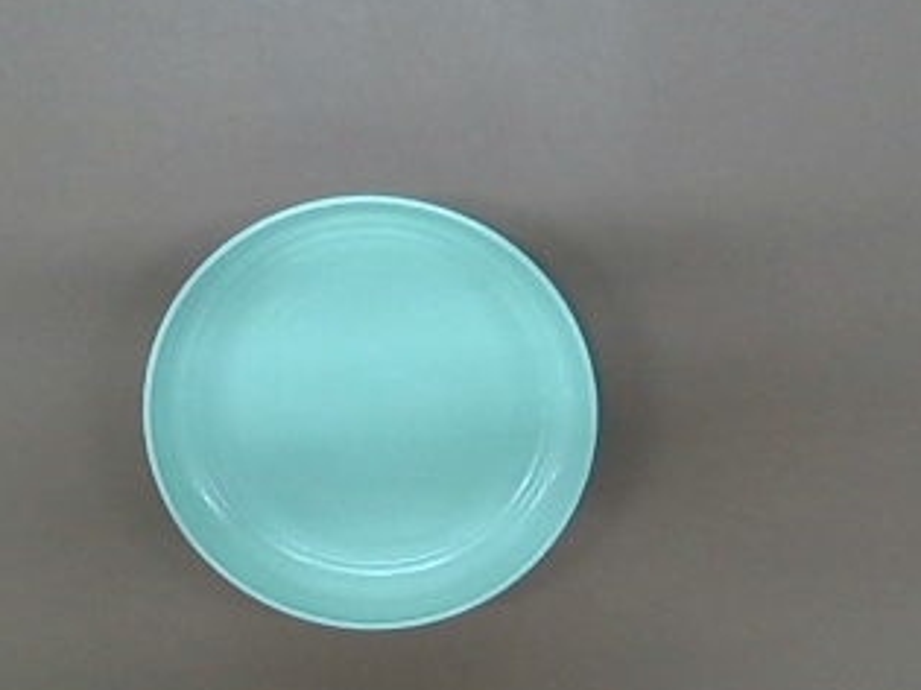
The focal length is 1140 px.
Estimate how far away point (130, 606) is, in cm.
54.1
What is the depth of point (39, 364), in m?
0.515
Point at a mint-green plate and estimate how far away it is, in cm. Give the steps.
Location: (372, 387)
Endpoints: (144, 412), (597, 412)
Size in the image = 597 - 144 = 453 px
Physical size ≈ 19.9 cm
Depth = focal length · physical size / size in the image = 1140 · 19.9 / 453 = 50.1 cm
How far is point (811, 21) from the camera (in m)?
0.480
